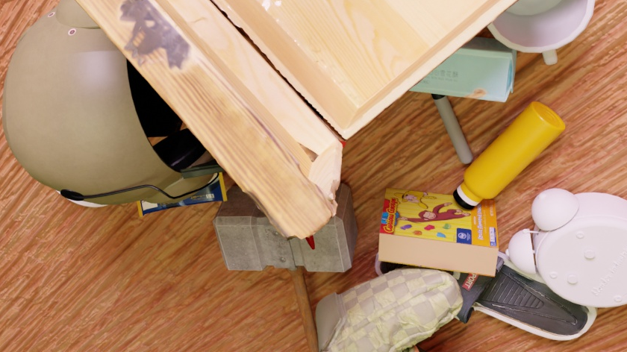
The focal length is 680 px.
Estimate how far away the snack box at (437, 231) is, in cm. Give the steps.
Edges: (380, 224), (497, 239)
Actual size ≈ 13.8 cm
Size in pixels = √((497 - 380)² + (239 - 224)²) = 118 px
Depth = focal length × actual size / size in pixels = 680 × 13.8 / 118 = 79.5 cm
